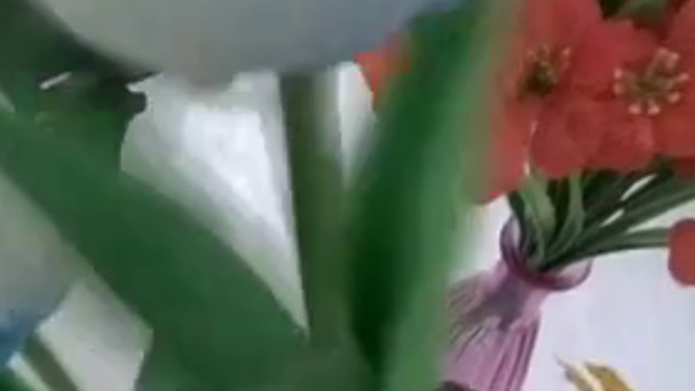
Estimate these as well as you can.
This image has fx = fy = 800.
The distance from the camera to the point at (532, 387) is 42.7 centimetres.
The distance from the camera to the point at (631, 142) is 19.4 centimetres.
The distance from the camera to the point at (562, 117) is 19.8 centimetres.
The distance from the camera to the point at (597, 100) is 19.5 centimetres.
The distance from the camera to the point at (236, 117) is 47.5 centimetres.
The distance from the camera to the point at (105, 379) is 38.0 centimetres.
